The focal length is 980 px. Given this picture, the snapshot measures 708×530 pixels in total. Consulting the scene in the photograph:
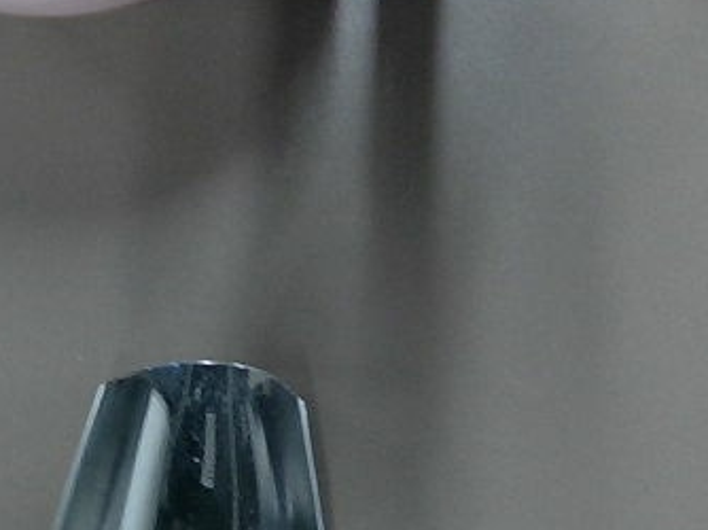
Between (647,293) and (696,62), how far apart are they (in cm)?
8.6

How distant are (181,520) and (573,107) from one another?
201 mm

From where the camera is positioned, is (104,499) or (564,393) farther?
(564,393)

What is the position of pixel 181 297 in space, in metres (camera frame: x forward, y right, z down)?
(0.349, -0.062, 0.012)

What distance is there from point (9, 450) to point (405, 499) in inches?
5.58

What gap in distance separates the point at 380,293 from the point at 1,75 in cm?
16.3

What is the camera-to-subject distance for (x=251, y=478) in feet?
1.055

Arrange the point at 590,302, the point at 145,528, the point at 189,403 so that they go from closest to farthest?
the point at 145,528 → the point at 189,403 → the point at 590,302

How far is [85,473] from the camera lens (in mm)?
310

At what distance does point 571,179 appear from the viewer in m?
0.360

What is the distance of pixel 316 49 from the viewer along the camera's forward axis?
367mm

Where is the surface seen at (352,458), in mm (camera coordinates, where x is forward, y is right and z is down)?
(341, 0, 68)

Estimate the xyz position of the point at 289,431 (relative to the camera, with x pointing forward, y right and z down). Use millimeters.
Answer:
(330, -22, 57)

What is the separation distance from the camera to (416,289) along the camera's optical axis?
352 millimetres

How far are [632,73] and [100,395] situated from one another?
22.1 cm

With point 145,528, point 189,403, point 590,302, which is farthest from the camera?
point 590,302

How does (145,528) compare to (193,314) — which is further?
(193,314)

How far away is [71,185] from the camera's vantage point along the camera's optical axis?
356 millimetres

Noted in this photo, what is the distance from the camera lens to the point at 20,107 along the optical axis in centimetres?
36.1

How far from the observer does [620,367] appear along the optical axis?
348mm

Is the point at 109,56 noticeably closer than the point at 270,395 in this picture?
No

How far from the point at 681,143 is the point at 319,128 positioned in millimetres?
129

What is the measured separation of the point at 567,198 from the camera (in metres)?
0.359
